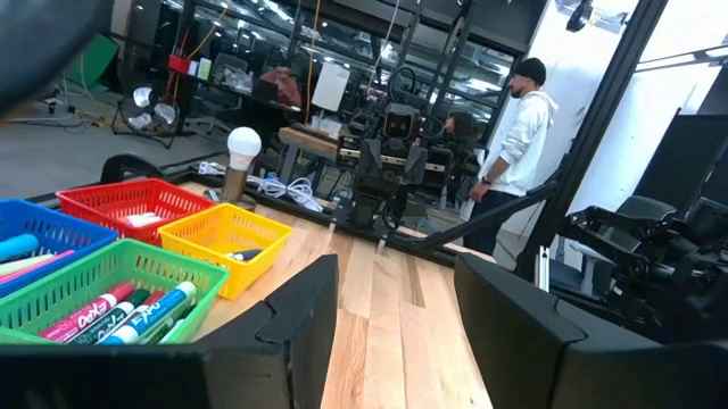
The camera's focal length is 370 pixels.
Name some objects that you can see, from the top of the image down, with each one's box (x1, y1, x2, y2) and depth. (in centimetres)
- white light bulb: [228, 127, 262, 172]; 65.2 cm
- white cable: [247, 176, 323, 212]; 83.3 cm
- red plastic basket: [56, 178, 215, 245]; 47.0 cm
- black office chair: [549, 195, 676, 295]; 192.5 cm
- blue plastic basket: [0, 199, 117, 297]; 36.6 cm
- yellow plastic basket: [158, 203, 292, 299]; 51.4 cm
- wooden workbench: [196, 206, 491, 409]; 46.0 cm
- green plastic basket: [0, 239, 229, 344]; 26.9 cm
- marker: [100, 282, 196, 345]; 28.9 cm
- marker: [39, 282, 134, 343]; 28.1 cm
- marker: [68, 289, 149, 345]; 30.3 cm

